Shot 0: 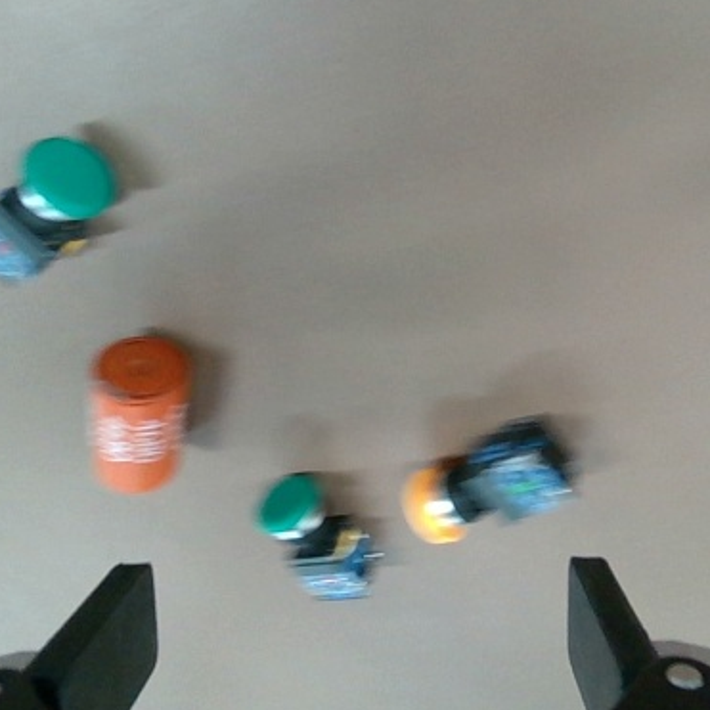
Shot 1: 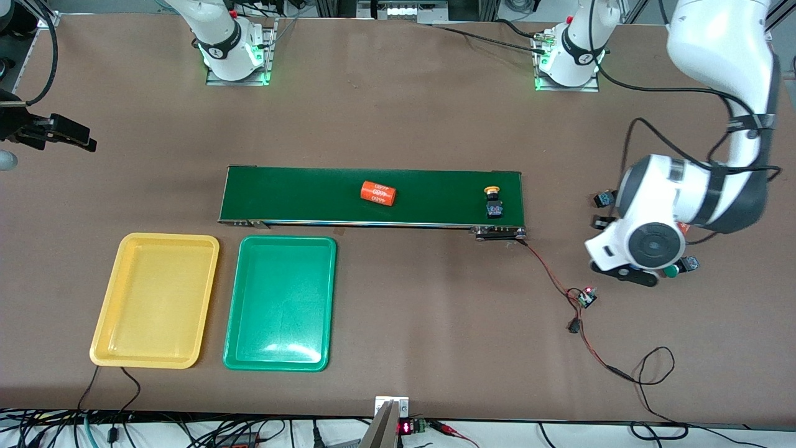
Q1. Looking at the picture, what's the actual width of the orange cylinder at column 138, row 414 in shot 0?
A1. 4.7 cm

